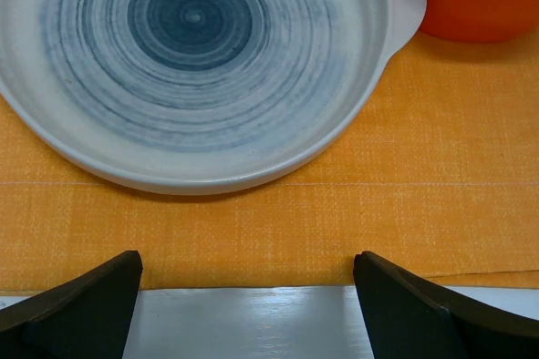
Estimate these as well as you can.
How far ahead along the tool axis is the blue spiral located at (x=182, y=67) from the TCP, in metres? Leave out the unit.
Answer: 0.079
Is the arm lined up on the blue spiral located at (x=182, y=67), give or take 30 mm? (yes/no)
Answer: no
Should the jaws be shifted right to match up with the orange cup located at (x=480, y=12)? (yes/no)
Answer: yes
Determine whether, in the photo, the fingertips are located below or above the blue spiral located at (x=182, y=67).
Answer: below
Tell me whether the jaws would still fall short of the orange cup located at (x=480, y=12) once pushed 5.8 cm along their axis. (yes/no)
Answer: yes
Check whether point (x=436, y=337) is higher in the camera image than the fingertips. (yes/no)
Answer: no
